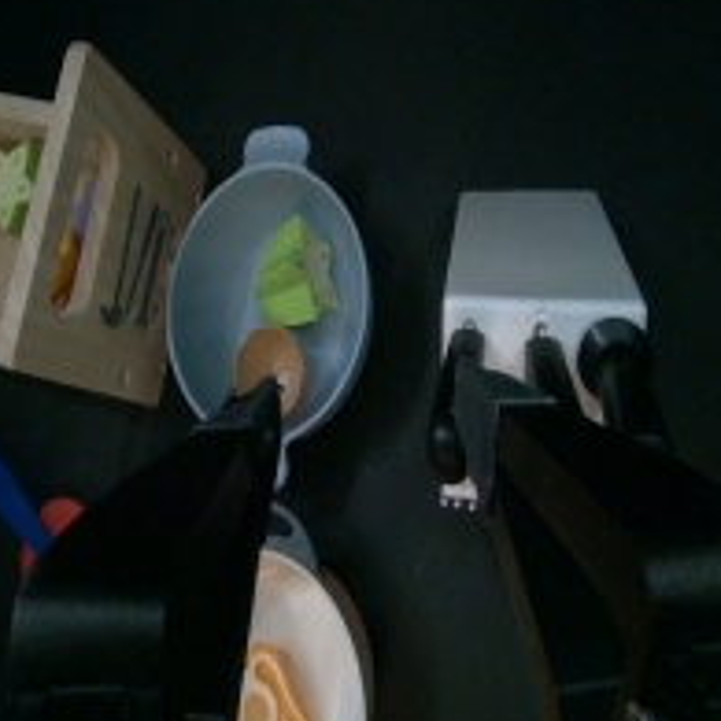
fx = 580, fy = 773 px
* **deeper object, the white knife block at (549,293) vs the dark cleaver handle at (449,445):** the white knife block
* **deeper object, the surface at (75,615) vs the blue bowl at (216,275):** the blue bowl at (216,275)
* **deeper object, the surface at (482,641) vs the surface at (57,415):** the surface at (57,415)
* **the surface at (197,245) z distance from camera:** 30.2cm
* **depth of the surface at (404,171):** 33.4cm
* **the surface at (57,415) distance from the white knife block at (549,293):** 31.7cm
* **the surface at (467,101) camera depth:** 33.1cm
